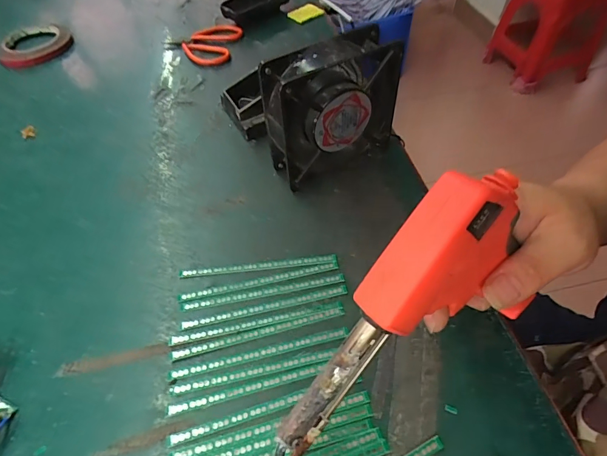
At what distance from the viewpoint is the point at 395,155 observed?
0.411 metres

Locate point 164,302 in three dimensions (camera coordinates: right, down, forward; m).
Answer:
(-0.115, 0.061, 0.317)

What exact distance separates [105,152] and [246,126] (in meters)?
0.167

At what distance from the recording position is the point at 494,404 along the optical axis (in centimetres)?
25.8

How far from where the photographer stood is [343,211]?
14.46 inches

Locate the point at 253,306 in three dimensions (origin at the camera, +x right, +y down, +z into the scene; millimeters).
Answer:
(-40, 63, 309)

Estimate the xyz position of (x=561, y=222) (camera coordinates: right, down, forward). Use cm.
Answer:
(14.3, -0.3, 21.3)

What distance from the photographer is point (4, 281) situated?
0.340 meters

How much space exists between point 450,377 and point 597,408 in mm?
84

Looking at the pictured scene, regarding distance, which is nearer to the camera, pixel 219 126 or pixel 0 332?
pixel 0 332

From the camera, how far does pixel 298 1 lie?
66.3cm

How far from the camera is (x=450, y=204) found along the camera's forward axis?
17.5cm

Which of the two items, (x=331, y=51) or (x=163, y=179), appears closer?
(x=331, y=51)

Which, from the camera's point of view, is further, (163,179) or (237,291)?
(163,179)

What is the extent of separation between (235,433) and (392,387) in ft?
0.362

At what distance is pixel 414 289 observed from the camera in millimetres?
175

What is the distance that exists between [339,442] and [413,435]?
49mm

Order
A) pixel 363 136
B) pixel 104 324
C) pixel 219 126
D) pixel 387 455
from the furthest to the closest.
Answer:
pixel 219 126
pixel 363 136
pixel 104 324
pixel 387 455

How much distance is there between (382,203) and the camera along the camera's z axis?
14.50 inches

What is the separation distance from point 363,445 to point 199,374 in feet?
0.401

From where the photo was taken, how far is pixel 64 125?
47.9 cm

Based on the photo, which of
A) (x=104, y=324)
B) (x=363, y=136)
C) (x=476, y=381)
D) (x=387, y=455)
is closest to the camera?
(x=387, y=455)

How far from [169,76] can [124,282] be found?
0.306m
